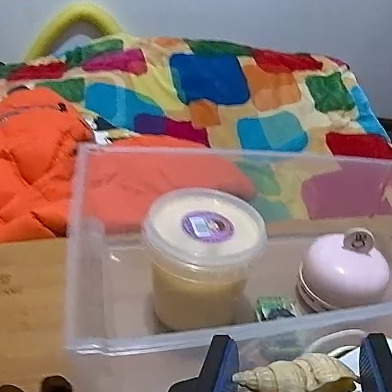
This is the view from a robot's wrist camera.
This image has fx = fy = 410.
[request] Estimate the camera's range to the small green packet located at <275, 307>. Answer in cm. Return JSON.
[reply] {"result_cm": 24.2}
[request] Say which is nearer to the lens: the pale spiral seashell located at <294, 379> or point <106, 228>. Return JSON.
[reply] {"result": "pale spiral seashell located at <294, 379>"}
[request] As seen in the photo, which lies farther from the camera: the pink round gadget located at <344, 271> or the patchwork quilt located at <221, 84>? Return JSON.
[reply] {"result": "patchwork quilt"}
